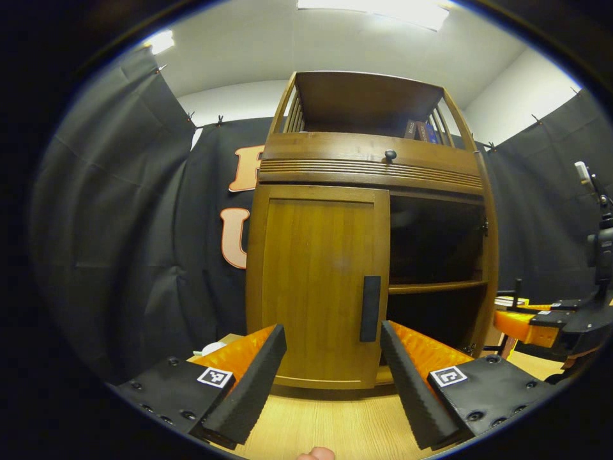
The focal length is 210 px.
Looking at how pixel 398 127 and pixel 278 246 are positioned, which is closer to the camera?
pixel 278 246

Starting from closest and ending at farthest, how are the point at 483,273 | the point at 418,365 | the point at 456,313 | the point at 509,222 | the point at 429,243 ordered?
the point at 418,365 → the point at 483,273 → the point at 456,313 → the point at 429,243 → the point at 509,222

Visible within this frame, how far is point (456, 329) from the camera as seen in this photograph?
0.41 metres

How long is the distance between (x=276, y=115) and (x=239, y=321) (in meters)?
1.06

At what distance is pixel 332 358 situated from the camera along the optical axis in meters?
0.35

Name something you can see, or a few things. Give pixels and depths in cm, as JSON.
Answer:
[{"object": "dark upright handle", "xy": [370, 308], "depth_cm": 31.9}, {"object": "wooden shoe cabinet", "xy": [366, 169], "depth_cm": 40.6}, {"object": "shelf", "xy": [433, 287], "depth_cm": 34.3}]

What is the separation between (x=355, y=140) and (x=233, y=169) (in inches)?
30.88

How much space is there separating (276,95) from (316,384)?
1954 millimetres

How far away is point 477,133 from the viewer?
1.14 m

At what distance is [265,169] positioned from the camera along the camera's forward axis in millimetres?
435

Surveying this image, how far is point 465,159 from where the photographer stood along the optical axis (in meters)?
0.37

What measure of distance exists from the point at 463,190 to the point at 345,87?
2.088 feet

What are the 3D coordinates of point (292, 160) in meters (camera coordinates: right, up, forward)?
(-0.034, 0.176, 0.436)

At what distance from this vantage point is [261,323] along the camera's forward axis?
1.215ft

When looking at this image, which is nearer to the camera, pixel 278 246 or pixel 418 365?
pixel 418 365

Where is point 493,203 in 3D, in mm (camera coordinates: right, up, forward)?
(433, 75, 326)

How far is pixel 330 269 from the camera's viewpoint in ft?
1.24

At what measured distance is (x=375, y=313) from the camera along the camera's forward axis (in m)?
0.32
